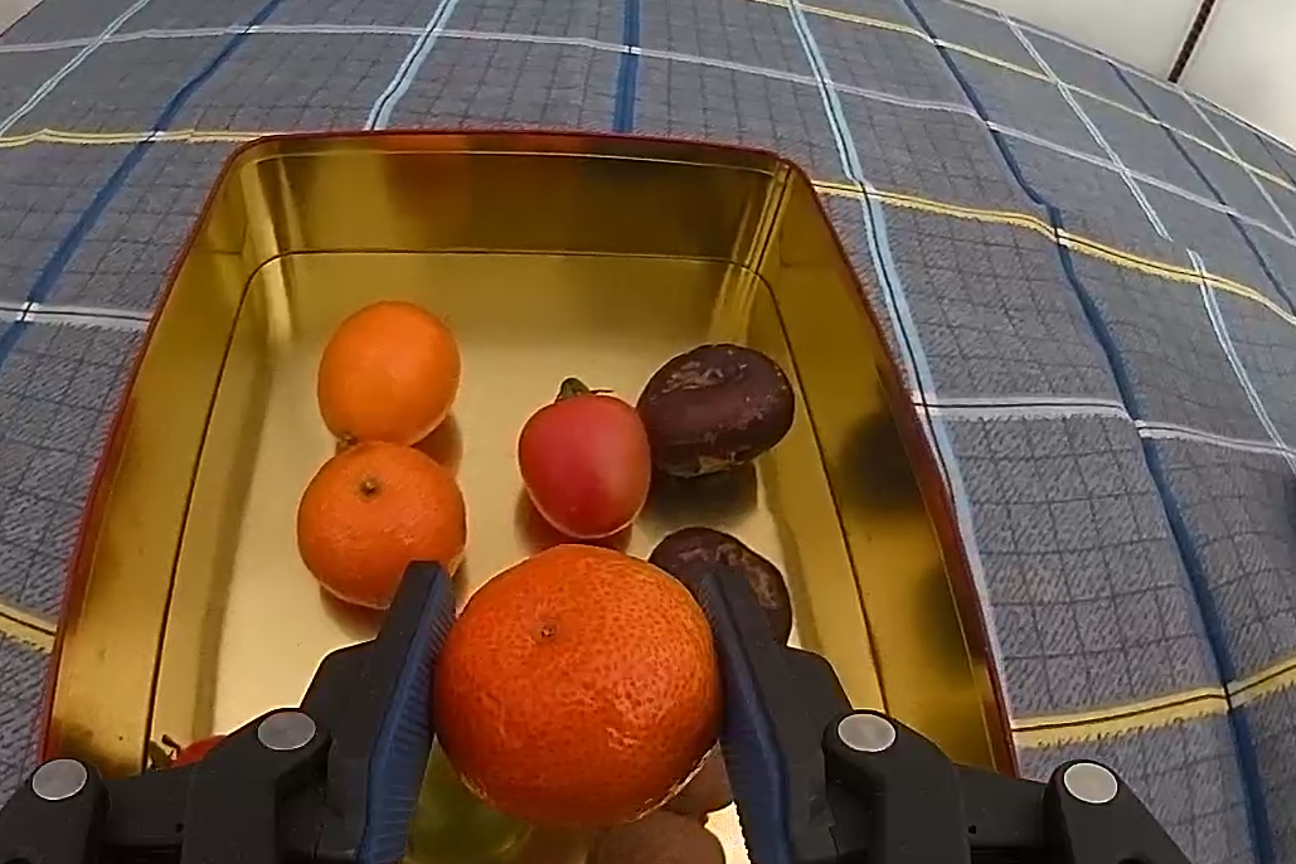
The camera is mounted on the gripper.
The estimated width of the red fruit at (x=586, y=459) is three centimetres.
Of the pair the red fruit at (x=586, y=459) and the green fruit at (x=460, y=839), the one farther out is the red fruit.
